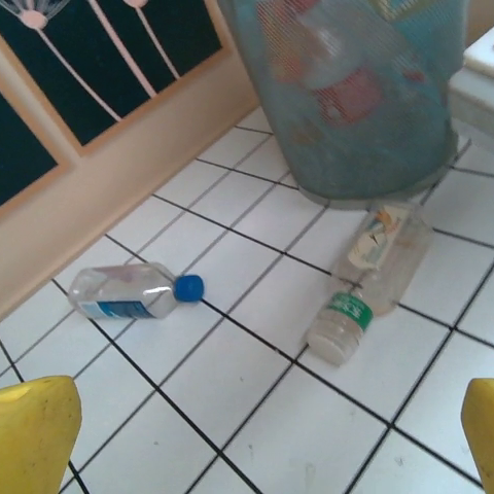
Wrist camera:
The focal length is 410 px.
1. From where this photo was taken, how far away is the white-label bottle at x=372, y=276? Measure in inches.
It's 14 inches away.
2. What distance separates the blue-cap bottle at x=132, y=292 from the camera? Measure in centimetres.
Looks like 44 centimetres.
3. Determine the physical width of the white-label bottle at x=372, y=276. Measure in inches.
Something like 3 inches.
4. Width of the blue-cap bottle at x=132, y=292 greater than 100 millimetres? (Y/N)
N
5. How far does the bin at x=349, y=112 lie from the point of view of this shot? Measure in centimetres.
It's 40 centimetres away.
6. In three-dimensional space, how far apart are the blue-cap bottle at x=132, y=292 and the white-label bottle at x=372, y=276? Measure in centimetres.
26 centimetres or so.
